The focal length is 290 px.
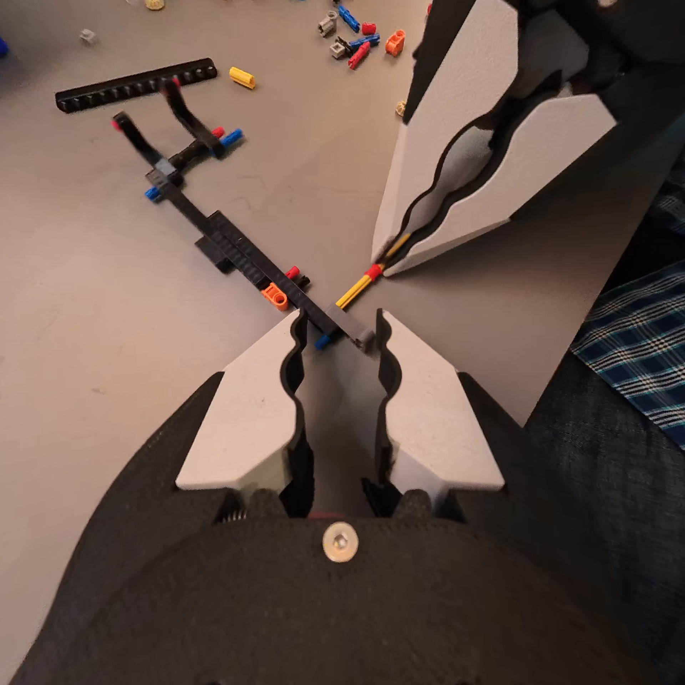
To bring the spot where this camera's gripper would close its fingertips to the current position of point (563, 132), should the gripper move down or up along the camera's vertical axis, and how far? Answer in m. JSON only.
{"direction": "up", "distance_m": 0.061}

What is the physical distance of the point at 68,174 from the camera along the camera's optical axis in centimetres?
17.7

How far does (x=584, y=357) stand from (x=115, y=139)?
1.103ft

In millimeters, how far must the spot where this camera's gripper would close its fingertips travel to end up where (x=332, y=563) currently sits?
117

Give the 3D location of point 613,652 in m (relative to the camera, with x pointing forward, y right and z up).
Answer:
(0.041, 0.039, -0.044)

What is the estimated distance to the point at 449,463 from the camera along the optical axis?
0.215 feet

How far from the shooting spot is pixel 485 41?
9.7cm

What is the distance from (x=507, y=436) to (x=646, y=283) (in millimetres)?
222

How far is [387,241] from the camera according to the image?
0.479 feet

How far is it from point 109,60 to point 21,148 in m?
0.088

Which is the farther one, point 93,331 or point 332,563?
point 93,331

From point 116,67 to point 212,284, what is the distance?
183 mm

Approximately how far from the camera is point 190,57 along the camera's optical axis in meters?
0.205

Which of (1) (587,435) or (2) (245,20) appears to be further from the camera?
(2) (245,20)

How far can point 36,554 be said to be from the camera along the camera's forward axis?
127 mm

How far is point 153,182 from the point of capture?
171 mm

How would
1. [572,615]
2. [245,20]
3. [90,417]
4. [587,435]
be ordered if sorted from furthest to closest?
[245,20], [587,435], [90,417], [572,615]

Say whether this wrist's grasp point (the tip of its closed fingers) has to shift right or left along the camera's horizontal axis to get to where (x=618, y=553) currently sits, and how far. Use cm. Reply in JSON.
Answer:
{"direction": "right", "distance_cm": 13.7}

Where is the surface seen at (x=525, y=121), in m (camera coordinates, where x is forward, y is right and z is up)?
(0.105, 0.067, 0.081)

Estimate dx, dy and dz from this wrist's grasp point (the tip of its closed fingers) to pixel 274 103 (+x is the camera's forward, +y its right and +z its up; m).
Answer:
(0.045, -0.046, 0.148)

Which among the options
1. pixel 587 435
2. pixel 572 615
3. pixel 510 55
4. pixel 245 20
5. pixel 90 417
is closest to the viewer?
pixel 572 615

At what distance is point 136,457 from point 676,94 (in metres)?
0.190

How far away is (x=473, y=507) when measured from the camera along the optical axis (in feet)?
0.190

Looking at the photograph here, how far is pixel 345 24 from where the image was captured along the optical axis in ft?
0.717

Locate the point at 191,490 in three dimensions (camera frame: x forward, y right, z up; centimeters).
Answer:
(6.1, -3.2, -3.1)

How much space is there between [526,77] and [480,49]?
33 millimetres

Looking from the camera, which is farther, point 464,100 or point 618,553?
point 618,553
